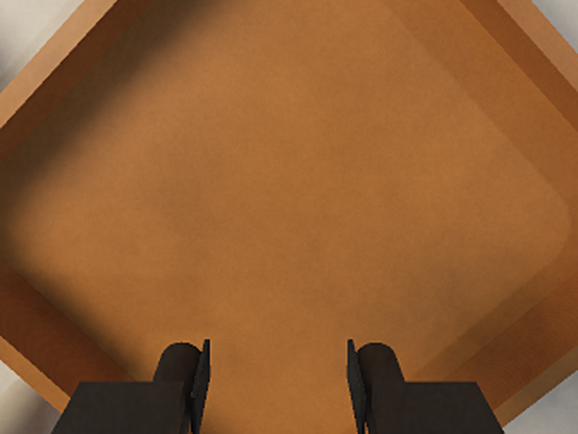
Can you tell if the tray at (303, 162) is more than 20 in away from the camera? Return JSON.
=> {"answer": false}
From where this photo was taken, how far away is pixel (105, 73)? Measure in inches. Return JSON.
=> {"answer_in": 7.8}
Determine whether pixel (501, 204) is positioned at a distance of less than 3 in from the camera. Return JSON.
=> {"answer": false}
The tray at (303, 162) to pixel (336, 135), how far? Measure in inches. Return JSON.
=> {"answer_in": 0.6}
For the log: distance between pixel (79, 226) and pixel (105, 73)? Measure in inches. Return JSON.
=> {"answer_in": 2.3}
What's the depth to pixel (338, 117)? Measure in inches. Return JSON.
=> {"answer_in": 7.9}
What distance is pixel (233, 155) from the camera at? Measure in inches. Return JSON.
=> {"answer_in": 8.1}
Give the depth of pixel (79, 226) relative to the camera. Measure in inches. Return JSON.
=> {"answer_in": 8.5}
